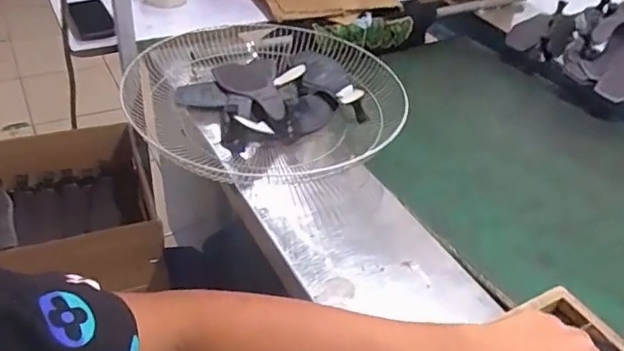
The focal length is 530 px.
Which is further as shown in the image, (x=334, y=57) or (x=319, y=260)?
(x=334, y=57)

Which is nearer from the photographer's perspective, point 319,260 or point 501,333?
point 501,333

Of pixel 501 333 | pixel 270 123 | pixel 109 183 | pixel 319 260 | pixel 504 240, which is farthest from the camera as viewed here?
pixel 109 183

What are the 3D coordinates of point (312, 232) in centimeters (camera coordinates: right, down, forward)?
(0.0, 7.2, 69.2)

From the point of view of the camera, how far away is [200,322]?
401 mm

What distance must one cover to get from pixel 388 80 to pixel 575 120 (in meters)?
0.368

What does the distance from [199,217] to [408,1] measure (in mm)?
935

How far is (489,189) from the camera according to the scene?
0.791m

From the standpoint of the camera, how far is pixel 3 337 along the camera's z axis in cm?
28.1

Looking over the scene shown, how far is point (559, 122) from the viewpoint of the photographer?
37.79 inches

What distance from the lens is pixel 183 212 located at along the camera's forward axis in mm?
1730

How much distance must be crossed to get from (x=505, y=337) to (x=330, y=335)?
14.0 centimetres

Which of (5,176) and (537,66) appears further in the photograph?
(537,66)

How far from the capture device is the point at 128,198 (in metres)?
1.142

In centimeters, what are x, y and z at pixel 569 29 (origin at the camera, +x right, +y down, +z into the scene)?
(55.6, -31.6, 115.8)

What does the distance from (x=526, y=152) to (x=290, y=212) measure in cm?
41.2

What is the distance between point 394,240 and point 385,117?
0.656 feet

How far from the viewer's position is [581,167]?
0.862 m

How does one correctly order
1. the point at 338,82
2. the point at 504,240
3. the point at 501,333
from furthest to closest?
the point at 338,82 > the point at 504,240 > the point at 501,333

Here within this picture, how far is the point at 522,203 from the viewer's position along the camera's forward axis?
783mm

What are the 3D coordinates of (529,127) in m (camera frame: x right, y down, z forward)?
(0.373, -0.084, 0.927)

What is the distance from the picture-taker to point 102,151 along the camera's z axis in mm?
1055

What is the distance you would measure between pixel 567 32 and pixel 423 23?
0.321 meters
